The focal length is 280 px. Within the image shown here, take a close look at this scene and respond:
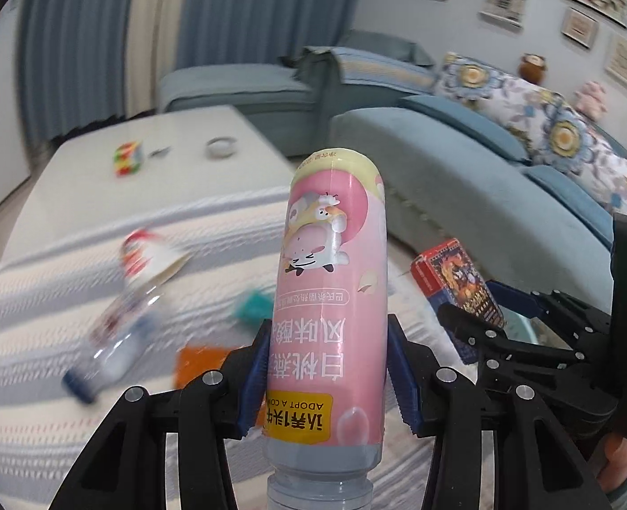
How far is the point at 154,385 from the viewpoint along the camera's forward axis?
221 mm

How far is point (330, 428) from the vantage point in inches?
2.90

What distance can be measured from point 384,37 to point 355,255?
85.38 inches

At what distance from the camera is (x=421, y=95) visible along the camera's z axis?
1.117m

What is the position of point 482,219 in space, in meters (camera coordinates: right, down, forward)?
(0.490, -0.104, 0.689)

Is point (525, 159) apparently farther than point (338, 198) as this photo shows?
Yes

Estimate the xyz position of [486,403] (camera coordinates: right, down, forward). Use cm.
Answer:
(5.0, 4.4, 6.1)

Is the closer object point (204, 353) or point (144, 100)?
point (204, 353)

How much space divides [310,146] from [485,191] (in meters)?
0.948

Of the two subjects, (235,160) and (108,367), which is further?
(235,160)

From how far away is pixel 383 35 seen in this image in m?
1.508

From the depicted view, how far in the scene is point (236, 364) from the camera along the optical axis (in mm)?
88

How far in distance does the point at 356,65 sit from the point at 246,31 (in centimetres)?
124.4

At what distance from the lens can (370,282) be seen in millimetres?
100

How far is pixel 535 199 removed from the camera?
25.96 inches

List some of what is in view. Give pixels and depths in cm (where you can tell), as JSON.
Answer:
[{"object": "pink drink bottle", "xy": [331, 300], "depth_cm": 9.2}, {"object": "clear bottle", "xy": [112, 340]}, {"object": "paper cup", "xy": [148, 255], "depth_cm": 29.6}]

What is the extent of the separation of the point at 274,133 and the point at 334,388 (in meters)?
1.311

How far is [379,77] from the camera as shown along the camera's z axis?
3.395ft
